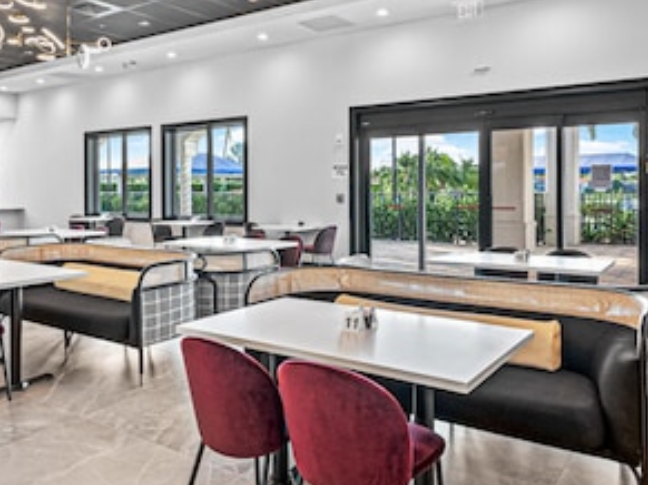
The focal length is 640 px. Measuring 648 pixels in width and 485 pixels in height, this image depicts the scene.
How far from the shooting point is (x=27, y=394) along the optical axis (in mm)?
4254

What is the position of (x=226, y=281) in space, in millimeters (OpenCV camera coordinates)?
(-941, 349, 5964)

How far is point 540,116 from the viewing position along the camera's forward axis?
829 cm

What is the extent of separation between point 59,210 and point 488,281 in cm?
1171

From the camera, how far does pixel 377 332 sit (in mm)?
2837

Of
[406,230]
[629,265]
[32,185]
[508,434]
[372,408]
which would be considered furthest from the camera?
[32,185]

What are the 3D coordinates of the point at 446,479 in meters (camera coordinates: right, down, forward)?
(0.57, 1.15, 3.35)

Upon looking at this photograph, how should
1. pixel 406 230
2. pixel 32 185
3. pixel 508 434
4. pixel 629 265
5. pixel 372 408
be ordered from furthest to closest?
pixel 32 185, pixel 406 230, pixel 629 265, pixel 508 434, pixel 372 408

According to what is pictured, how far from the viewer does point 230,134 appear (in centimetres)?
1096

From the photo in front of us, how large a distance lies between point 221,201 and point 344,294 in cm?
741

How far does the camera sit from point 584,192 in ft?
26.8

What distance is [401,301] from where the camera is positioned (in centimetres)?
394

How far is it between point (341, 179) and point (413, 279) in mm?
5872

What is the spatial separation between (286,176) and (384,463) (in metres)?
8.32

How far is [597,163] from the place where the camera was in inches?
319

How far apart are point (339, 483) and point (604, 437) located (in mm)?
1478

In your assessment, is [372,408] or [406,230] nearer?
[372,408]

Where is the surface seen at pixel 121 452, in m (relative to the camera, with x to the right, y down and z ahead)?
(-1.10, 1.12, 3.42)

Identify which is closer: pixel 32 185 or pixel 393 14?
pixel 393 14

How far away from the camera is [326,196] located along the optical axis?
388 inches

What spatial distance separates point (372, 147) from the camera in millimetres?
9571

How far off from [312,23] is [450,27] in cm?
187

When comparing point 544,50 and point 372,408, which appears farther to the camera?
point 544,50
